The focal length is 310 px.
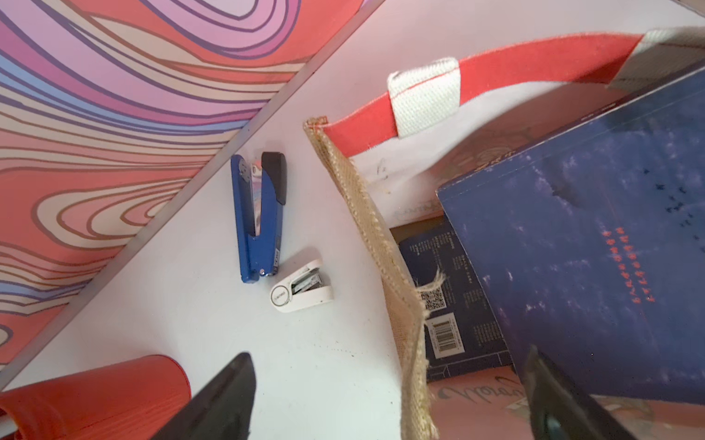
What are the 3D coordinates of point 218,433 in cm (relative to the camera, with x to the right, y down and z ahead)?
(-3.2, 4.9, 8.6)

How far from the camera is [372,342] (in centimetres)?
35.8

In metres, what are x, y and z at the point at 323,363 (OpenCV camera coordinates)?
(-0.030, 0.149, 0.366)

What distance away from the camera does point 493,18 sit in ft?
1.323

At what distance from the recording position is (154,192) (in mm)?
457

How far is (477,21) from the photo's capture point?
0.407 metres

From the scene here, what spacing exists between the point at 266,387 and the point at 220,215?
207 mm

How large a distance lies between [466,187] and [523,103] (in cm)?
6.0

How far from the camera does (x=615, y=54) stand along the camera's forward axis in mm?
139

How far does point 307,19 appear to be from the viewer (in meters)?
0.433

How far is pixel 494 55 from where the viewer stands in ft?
0.471

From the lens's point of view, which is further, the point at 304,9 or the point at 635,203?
the point at 304,9

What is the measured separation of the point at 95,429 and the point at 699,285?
43.1 centimetres

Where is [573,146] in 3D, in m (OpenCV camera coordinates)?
(0.122, -0.038, 0.157)

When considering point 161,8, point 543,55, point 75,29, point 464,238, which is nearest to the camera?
point 543,55

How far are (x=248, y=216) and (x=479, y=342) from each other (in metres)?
0.290

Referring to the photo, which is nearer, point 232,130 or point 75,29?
point 75,29

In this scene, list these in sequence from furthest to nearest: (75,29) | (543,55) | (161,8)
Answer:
(161,8), (75,29), (543,55)

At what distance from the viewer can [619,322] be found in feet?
0.567

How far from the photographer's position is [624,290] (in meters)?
0.165

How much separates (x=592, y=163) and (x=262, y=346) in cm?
36.7

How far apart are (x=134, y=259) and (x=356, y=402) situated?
13.23 inches

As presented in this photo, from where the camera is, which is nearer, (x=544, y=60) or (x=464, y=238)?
(x=544, y=60)
